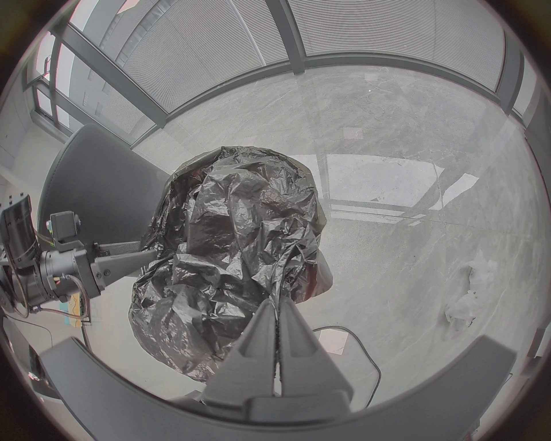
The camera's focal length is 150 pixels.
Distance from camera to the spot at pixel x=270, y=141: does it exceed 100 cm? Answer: nope
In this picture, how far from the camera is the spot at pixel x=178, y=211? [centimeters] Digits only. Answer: 16.8
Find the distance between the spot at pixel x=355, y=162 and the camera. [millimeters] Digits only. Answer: 362
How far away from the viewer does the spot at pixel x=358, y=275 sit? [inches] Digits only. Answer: 11.5
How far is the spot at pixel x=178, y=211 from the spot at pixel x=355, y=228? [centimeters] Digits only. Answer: 35.0
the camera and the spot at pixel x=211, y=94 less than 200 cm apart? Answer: yep
